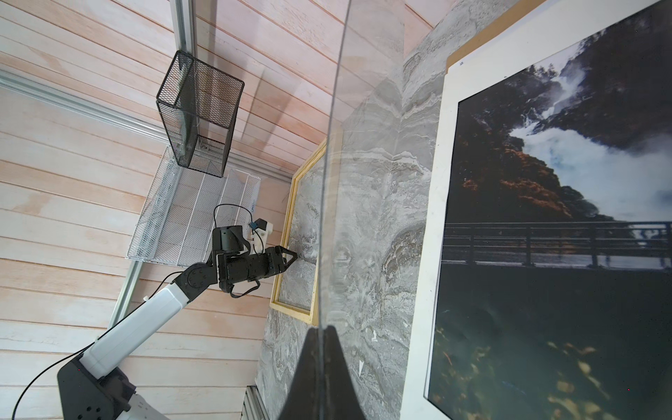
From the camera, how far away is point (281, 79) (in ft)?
1.767

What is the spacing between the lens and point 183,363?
0.758m

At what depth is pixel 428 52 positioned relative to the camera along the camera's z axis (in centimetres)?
36.6

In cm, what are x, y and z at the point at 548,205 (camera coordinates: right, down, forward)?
(17.8, -0.1, 18.1)

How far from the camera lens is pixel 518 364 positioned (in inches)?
6.86

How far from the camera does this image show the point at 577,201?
167 mm

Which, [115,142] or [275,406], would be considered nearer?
[275,406]

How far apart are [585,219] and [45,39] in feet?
3.251

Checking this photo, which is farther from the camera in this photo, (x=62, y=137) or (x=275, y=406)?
(x=62, y=137)

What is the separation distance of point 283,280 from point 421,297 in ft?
1.795

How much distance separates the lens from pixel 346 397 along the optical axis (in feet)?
0.199

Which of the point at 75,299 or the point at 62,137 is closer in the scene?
the point at 75,299

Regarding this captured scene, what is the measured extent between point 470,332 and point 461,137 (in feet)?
0.626

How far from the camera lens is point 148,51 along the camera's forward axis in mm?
534

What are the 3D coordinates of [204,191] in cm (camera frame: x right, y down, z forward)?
(-36.6, -4.3, 74.7)

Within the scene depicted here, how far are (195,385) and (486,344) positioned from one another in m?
0.896

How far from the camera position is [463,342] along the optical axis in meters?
0.211
